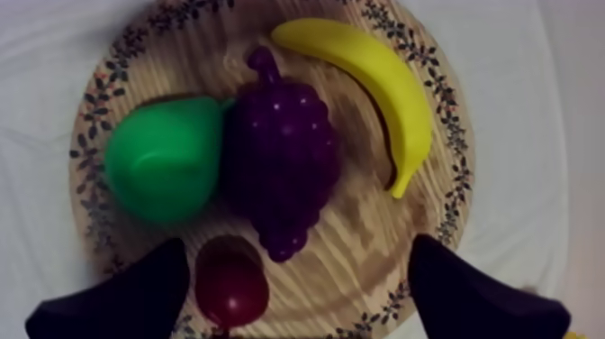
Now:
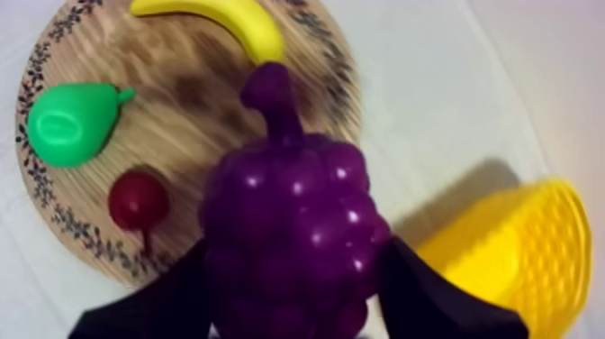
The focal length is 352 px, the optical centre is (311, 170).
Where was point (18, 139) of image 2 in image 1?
[74, 150]
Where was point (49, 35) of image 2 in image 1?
[150, 22]
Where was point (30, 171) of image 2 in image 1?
[83, 199]
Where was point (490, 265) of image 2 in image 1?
out of view
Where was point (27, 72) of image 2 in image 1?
[105, 63]
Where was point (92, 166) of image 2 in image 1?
hidden
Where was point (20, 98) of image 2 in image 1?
[86, 95]
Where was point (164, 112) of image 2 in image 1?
hidden
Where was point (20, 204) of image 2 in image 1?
[59, 228]
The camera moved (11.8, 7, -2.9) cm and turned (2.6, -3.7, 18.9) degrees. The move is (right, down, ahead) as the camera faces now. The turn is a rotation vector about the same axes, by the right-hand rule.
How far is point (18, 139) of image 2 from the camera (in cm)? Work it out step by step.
In image 1: (74, 150)
Lens distortion: too large to triangulate
Depth ≈ 22.1 cm
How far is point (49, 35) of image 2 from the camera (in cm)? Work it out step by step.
In image 1: (150, 22)
Lens distortion: too large to triangulate
Depth ≈ 23.1 cm
